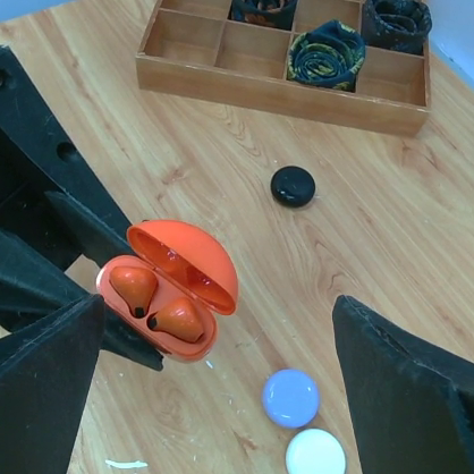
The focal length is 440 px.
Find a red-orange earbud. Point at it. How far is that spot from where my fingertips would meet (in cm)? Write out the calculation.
Where the fingertips would meet: pixel (217, 307), depth: about 14.9 cm
Red-orange earbud: pixel (135, 282), depth: about 15.4 cm
Ahead = object depth - fingertip depth = 15.4 - 14.9 = 0.5 cm
Right of the fingertips: about -2.9 cm
Down from the fingertips: about -0.8 cm
Straight-line distance = sqrt(ahead^2 + right^2 + down^2) = sqrt(0.5^2 + (-2.9)^2 + (-0.8)^2) = 3.0 cm
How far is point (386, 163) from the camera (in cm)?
52.6
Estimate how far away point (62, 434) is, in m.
0.116
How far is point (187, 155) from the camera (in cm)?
50.5
